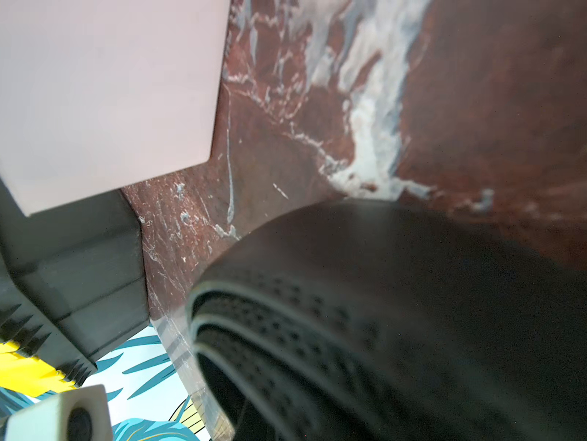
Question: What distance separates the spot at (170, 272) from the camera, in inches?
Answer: Maybe 9.7 inches.

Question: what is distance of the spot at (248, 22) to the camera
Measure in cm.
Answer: Somewhere near 7.7 centimeters.

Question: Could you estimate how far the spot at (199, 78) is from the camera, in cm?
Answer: The spot at (199, 78) sits about 8.6 centimeters away.

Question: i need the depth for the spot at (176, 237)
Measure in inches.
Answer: It's roughly 7.8 inches from the lens.

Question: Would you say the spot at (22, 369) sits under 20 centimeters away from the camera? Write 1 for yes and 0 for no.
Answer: 0

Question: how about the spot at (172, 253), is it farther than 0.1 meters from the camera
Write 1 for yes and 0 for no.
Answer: 1

